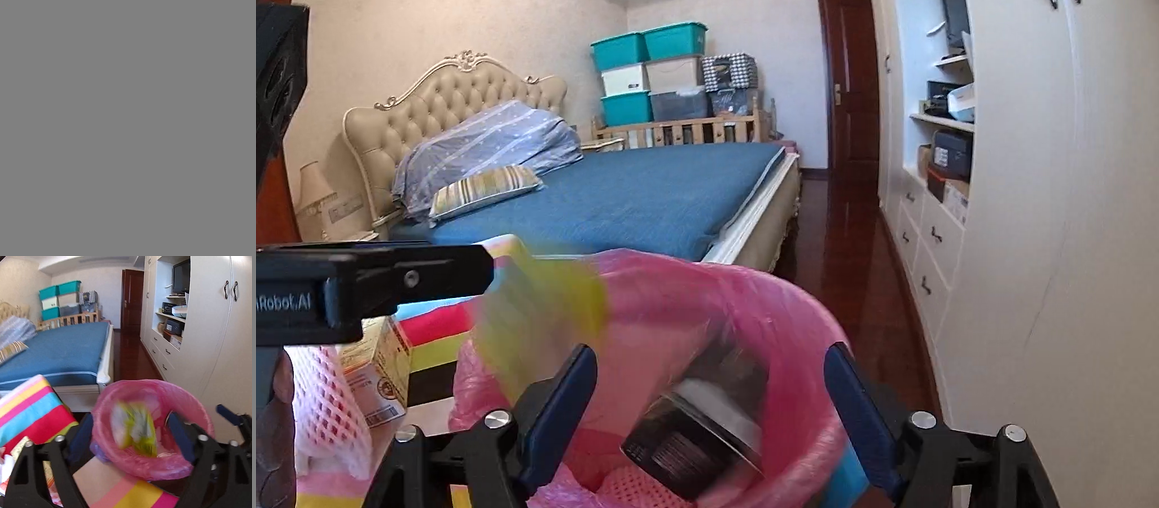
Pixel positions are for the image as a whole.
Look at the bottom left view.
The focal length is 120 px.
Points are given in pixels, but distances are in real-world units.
> what is distance between the spot at pixel <131, 309> and the spot at pixel <61, 368>
Roughly 3267 millimetres in a straight line.
> Identify the one closer to the camera: the spot at pixel <90, 481> or the spot at pixel <228, 356>.
Should be the spot at pixel <90, 481>.
> What's the camera depth reading for the spot at pixel <169, 473>?
118 millimetres, roughly.
